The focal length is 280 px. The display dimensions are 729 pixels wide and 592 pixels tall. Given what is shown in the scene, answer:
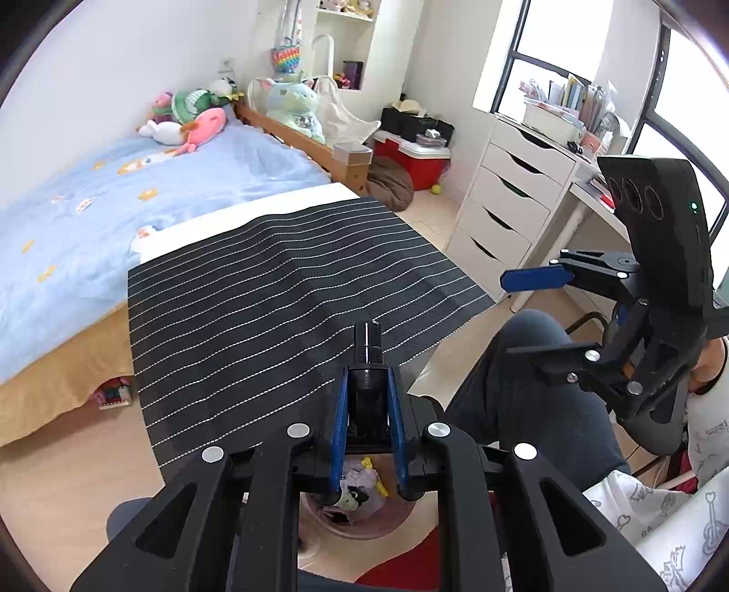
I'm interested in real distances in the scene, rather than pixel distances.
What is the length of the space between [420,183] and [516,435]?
1.608 m

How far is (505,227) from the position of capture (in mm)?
938

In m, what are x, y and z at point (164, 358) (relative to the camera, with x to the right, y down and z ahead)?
(-0.206, 0.050, 0.226)

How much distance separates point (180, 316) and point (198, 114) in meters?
1.193

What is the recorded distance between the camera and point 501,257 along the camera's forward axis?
1001 millimetres

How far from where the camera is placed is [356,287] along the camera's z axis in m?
0.331

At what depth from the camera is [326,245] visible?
0.376 meters

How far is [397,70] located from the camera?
1.262 meters

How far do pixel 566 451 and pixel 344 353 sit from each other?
0.277m

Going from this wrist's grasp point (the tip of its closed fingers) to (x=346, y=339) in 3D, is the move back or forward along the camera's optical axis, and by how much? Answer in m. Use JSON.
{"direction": "forward", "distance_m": 0.149}

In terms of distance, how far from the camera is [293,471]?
0.066 meters

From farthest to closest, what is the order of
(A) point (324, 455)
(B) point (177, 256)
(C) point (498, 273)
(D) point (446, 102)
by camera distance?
1. (D) point (446, 102)
2. (C) point (498, 273)
3. (B) point (177, 256)
4. (A) point (324, 455)

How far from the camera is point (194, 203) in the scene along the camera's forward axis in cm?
48.7

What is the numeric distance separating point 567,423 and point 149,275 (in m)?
0.553

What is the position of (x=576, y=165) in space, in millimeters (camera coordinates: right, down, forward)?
(649, -446, 607)

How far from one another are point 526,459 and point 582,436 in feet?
0.906

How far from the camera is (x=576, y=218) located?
72.4cm

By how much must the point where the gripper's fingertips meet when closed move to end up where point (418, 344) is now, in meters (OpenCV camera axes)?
(0.053, 0.003, 0.162)

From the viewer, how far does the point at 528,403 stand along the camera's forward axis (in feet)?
0.949

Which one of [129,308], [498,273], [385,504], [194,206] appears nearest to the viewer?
[129,308]

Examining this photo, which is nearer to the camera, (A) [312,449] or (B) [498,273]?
(A) [312,449]

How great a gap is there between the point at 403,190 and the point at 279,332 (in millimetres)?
1366

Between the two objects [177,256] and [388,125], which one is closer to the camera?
[177,256]

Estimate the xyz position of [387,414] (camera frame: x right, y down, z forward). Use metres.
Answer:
(0.008, 0.043, 0.110)

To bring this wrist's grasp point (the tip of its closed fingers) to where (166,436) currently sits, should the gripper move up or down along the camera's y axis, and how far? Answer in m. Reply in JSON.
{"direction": "down", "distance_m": 0.077}

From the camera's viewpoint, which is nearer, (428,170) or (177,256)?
(177,256)

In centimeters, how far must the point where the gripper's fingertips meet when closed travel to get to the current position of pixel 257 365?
15.6
